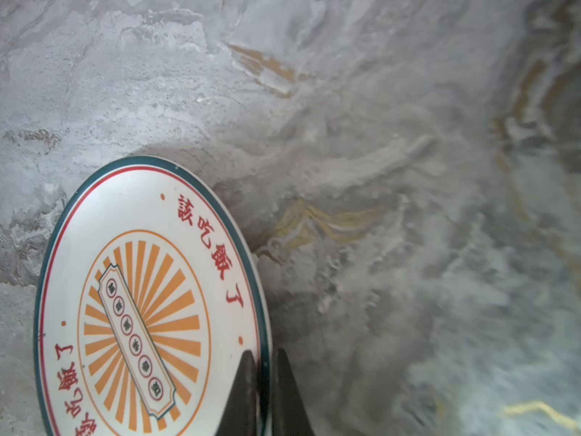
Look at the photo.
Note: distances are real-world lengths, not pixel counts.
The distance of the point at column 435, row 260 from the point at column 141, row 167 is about 14.1 centimetres.
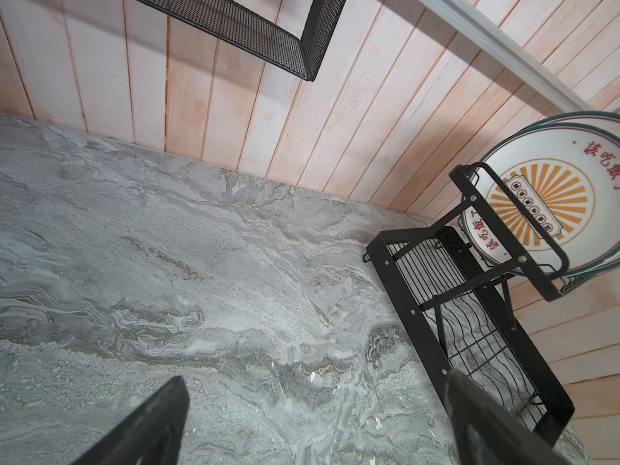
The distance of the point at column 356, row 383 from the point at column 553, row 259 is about 30.3 centimetres.
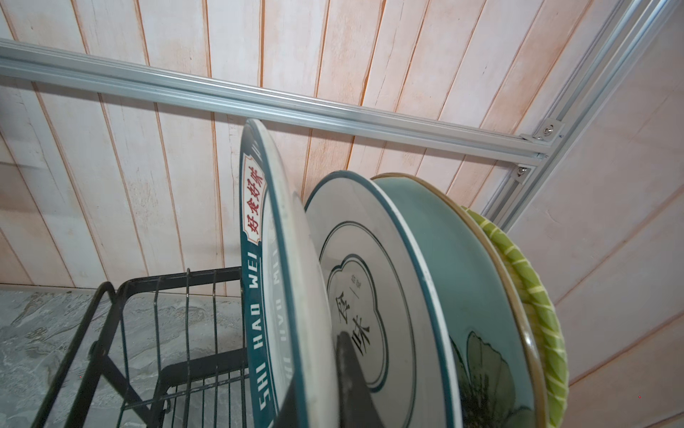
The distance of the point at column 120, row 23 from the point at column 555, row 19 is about 52.2 centimetres.
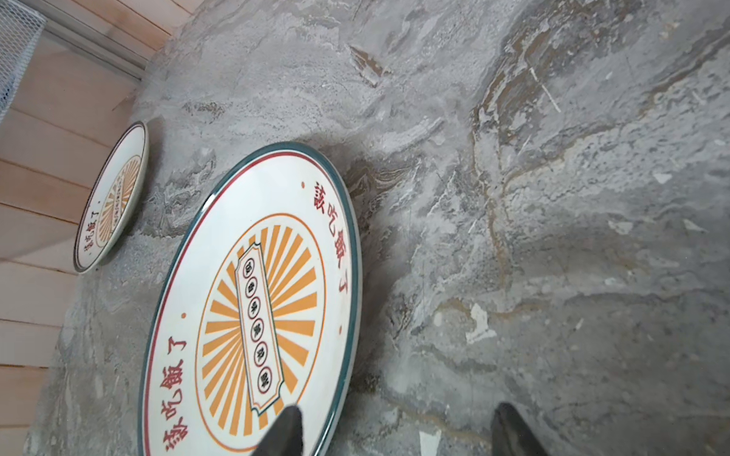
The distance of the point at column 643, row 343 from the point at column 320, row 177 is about 16.0 centimetres.
